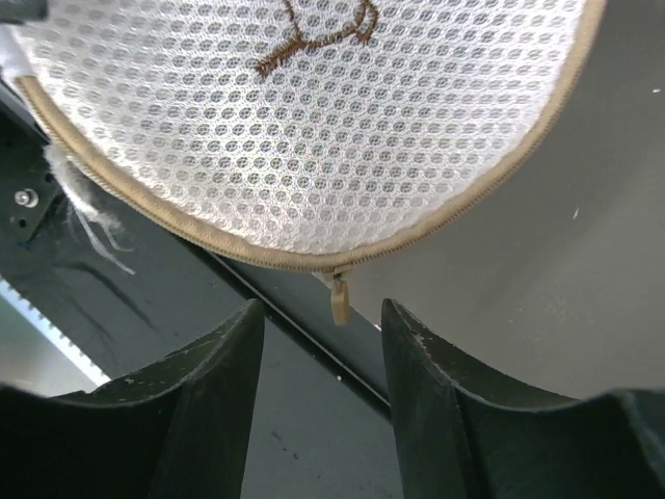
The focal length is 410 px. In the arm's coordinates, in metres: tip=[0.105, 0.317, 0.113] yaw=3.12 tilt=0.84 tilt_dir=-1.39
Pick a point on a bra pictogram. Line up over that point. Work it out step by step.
Bra pictogram: at (366, 18)
Going straight down, the gripper lands at: (361, 276)
Offset right in the picture: about 0.019 m
Offset up in the picture: about 0.087 m
Picture right, in the arm's axes = (cos(yaw), sin(yaw)) = (cos(3.12), sin(3.12)) = (-1.000, 0.022)
Picture up, in the arm's axes = (-sin(yaw), cos(yaw)) = (-0.022, -1.000)
Move = offset right * picture right + offset up * picture up = 0.019 * (-1.000, 0.022) + 0.087 * (-0.022, -1.000) = (-0.021, -0.087) m
Target = tip + move = (0.105, 0.317) + (-0.021, -0.087) = (0.084, 0.230) m
Length of the move = sqrt((-0.021)^2 + (-0.087)^2) = 0.089 m
Lined up before the move (within 0.02 m)? 0.089 >= 0.02, so no
